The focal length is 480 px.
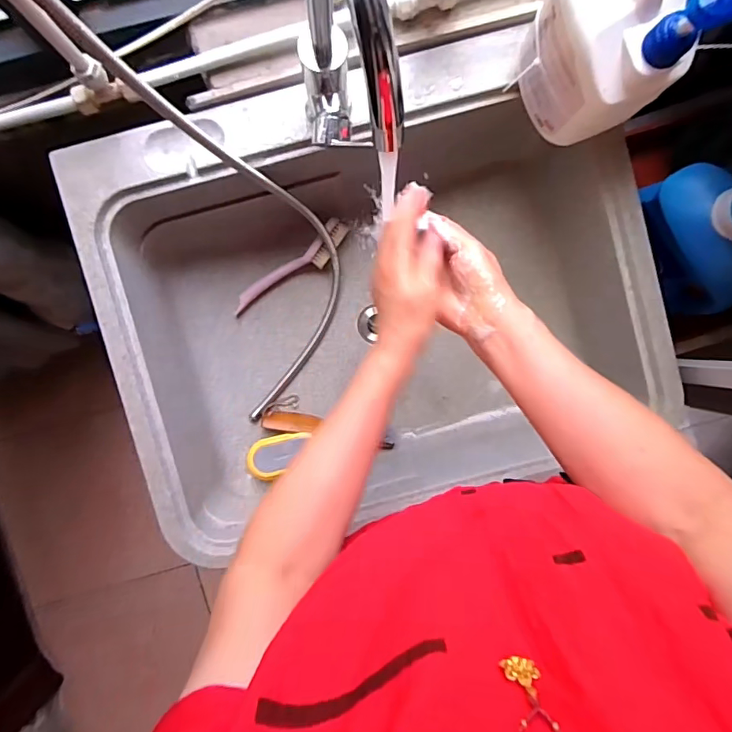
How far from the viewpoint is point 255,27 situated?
57.6cm

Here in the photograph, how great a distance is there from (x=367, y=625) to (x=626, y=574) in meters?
0.148

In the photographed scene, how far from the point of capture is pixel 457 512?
36.3cm

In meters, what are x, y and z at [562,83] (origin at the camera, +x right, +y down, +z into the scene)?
(0.201, -0.289, 0.486)

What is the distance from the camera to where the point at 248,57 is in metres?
0.571

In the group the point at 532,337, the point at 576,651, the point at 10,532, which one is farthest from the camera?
the point at 10,532

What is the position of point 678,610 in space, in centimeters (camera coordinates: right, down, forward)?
(15.1, 11.8, 22.9)

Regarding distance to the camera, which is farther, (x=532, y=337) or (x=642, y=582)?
(x=532, y=337)

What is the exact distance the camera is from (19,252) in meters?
0.832

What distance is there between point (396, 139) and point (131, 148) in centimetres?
41.0

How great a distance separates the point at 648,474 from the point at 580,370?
3.62 inches

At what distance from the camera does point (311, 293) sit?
0.790 metres

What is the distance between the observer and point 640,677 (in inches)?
8.11

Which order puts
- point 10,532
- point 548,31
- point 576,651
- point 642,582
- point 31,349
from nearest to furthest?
point 576,651 → point 642,582 → point 548,31 → point 31,349 → point 10,532

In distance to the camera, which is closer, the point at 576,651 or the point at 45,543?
the point at 576,651

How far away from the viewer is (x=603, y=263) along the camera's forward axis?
24.79 inches

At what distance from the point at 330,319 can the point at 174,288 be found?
24.7 centimetres

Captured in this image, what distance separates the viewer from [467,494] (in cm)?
37.9

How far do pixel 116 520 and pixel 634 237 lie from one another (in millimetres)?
1586

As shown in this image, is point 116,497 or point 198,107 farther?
point 116,497

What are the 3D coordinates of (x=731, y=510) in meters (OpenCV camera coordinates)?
(0.241, 0.096, 0.314)

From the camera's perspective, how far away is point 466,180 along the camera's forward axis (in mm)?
776

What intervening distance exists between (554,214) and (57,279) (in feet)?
3.048
